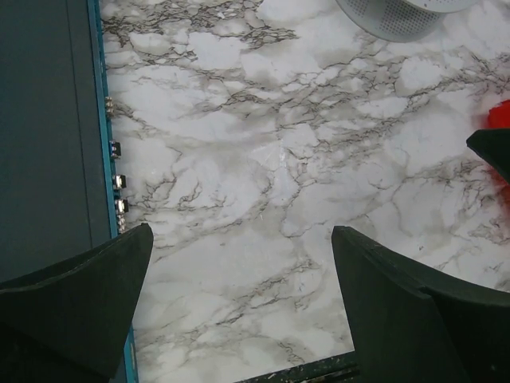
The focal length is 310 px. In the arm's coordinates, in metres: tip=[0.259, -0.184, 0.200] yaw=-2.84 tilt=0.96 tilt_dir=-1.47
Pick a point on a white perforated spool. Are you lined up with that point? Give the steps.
White perforated spool: pixel (392, 20)
Spot straight below the gripper: (202, 223)
Offset right in the picture ≈ 0.239 m
Offset up in the picture ≈ 0.258 m
Picture right, in the arm's axes = (cos(yaw), sin(yaw)) = (cos(-2.84), sin(-2.84)) = (-0.955, -0.297)
Picture up, in the arm's axes = (-sin(yaw), cos(yaw)) = (0.297, -0.955)
Move = offset right · picture right + offset up · picture up = 0.239 · (-0.955, -0.297) + 0.258 · (0.297, -0.955) = (-0.152, -0.317) m
New position = tip + move = (0.259, -0.184) + (-0.152, -0.317) = (0.107, -0.501) m
Length of the move = √((-0.152)² + (-0.317)²) = 0.352 m
Lined up (within 0.02 m)? 0.352 ≥ 0.02, so no
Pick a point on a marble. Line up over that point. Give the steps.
Marble: pixel (273, 125)
Spot straight below the gripper: (202, 223)
Offset right in the picture ≈ 0.079 m
Offset up in the picture ≈ 0.108 m
Picture right, in the arm's axes = (cos(yaw), sin(yaw)) = (cos(-2.84), sin(-2.84)) = (-0.955, -0.297)
Picture up, in the arm's axes = (-sin(yaw), cos(yaw)) = (0.297, -0.955)
Move = offset right · picture right + offset up · picture up = 0.079 · (-0.955, -0.297) + 0.108 · (0.297, -0.955) = (-0.043, -0.127) m
New position = tip + move = (0.259, -0.184) + (-0.043, -0.127) = (0.216, -0.311) m
Length of the move = √((-0.043)² + (-0.127)²) = 0.134 m
Lined up to begin with (within 0.02 m)? 0.134 ≥ 0.02, so no
